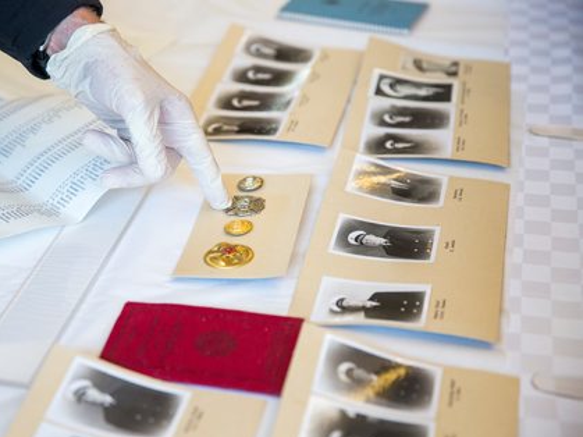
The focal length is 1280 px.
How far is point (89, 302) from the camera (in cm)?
99.8
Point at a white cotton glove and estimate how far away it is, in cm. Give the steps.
Location: (134, 113)
Opposite edges: (70, 39), (220, 209)
Apparent size = √((220 − 70)² + (209 − 39)²) = 227 px
Physical size ≈ 18.5 cm
Distance from the camera = focal length × physical size ÷ apparent size = 1280 × 18.5 ÷ 227 = 104.3 cm
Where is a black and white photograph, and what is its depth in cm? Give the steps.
Location: (117, 404)
Opposite edges: (56, 393), (181, 415)
Apparent size = √((181 − 56)² + (415 − 393)²) = 127 px
Physical size ≈ 8.9 cm
Distance from the camera = focal length × physical size ÷ apparent size = 1280 × 8.9 ÷ 127 = 89.7 cm
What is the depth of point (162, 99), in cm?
103.7
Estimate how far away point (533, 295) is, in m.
0.97
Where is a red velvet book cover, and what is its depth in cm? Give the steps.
Location: (205, 345)
Opposite edges: (109, 337), (292, 354)
Apparent size = √((292 − 109)² + (354 − 337)²) = 184 px
Physical size ≈ 13.5 cm
Distance from the camera = focal length × physical size ÷ apparent size = 1280 × 13.5 ÷ 184 = 93.9 cm
